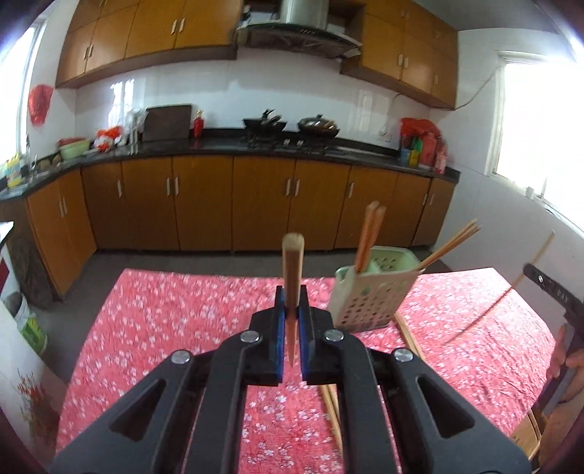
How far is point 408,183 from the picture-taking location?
5.041 feet

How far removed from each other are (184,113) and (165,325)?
1700mm

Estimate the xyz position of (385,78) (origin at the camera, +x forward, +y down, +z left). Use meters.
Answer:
(1.346, -1.281, -0.753)

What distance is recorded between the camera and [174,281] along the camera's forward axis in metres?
0.411

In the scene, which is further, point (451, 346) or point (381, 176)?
point (381, 176)

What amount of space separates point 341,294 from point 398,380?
0.273 meters

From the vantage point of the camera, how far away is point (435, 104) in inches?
62.74

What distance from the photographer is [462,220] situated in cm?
159.0

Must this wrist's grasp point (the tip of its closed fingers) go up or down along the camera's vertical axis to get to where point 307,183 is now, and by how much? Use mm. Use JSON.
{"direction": "up", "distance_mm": 383}

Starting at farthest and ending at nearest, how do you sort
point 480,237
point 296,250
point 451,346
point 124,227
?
1. point 480,237
2. point 124,227
3. point 451,346
4. point 296,250

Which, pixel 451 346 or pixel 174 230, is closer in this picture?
pixel 451 346

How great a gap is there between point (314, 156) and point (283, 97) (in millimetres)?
713

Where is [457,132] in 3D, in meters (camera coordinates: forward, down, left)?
(1.508, -0.996, -1.572)

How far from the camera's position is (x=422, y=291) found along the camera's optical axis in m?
0.484

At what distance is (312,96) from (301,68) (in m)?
0.277

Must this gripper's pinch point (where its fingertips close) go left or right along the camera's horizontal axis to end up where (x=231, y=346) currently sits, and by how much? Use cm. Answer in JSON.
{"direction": "left", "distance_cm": 2.1}

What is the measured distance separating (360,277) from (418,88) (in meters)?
1.930

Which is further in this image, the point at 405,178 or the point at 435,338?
the point at 405,178

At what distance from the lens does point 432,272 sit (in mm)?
1672

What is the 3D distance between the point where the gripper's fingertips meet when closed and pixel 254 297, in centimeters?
30.3

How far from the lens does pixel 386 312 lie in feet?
1.168

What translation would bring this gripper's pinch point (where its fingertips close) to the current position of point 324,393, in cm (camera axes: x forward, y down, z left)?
(12.4, 18.2, -4.6)

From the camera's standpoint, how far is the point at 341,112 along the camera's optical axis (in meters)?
1.704

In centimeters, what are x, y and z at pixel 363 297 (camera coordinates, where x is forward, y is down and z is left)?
(31.7, 8.9, -10.8)

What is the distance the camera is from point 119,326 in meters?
0.282

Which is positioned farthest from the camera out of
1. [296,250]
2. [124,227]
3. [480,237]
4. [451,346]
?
[480,237]

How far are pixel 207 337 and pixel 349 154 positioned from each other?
155.5 cm
